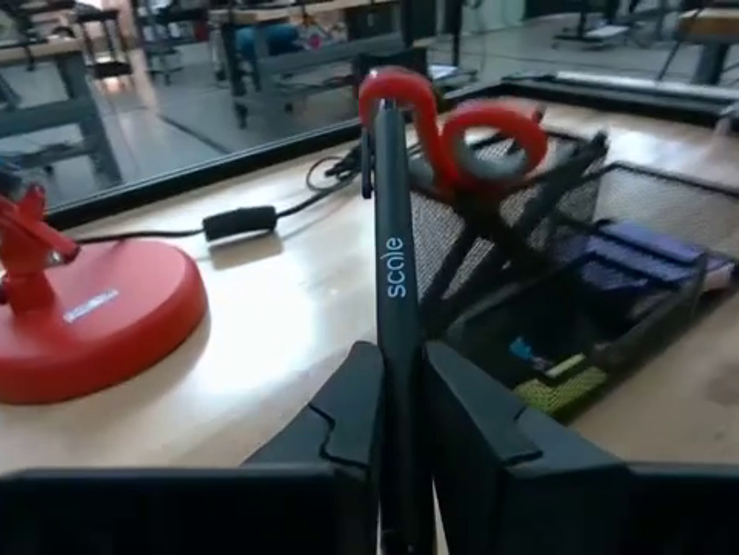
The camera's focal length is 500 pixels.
(1) Depth estimate for point (147, 53), please. (in millimetres)
Solution: 5125 millimetres.
(2) Depth order question: does point (434, 119) come after point (45, 381) going away from the camera? Write 1 for yes and 0 for no.
Solution: 0
(3) Tell me the distance from the viewpoint to point (140, 495). (in millimetres)
Solution: 35 millimetres.
(4) Okay, how far behind point (274, 181) does point (527, 25) sit (millimetres)?
Solution: 5222 millimetres.
(5) Please tell me the depth of point (625, 104) as seen from the camera. (in millimetres)
Solution: 651 millimetres.
(6) How far are point (527, 25) and point (45, 381) from each other (millimetres)?
Solution: 6549 millimetres.
(7) Estimate, in the real 3D scene, the distance from point (434, 119) to point (140, 495). (in millimetres)
Solution: 177 millimetres.
(8) Point (147, 53) to point (274, 181), how far (millimetres)?
Solution: 5559 millimetres.
